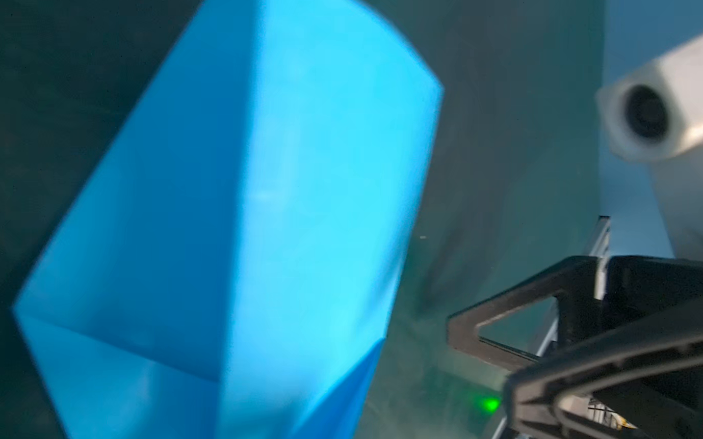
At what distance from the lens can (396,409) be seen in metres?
0.173

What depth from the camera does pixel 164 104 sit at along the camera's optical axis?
3.38 inches

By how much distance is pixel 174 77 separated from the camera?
3.41 inches

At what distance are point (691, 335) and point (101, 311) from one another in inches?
6.09

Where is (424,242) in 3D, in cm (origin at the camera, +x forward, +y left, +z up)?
(17.1, -3.7, -1.2)

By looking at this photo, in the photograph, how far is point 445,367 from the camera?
20.3cm

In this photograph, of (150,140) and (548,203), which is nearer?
(150,140)

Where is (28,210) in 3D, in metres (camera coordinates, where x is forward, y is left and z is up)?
(0.073, 0.066, 0.001)

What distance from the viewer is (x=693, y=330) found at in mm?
91

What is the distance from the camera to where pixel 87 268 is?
0.079 m

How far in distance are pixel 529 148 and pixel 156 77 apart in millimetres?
236

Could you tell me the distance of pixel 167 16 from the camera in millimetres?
86

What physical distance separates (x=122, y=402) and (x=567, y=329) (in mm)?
189

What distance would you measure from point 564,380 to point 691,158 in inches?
3.63

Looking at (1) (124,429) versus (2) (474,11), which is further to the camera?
(2) (474,11)

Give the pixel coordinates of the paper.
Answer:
[245, 199]

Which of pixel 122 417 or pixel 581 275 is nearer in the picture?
pixel 122 417

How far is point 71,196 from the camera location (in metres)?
0.077
